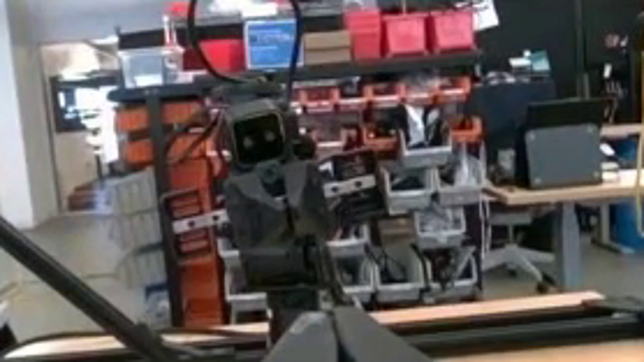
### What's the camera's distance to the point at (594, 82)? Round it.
4.47 m

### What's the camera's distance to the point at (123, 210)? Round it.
2.78 m

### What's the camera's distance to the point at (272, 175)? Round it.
0.61 m

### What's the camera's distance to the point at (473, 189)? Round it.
2.25 m

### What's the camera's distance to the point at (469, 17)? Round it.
2.23 m

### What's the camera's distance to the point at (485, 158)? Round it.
2.34 m

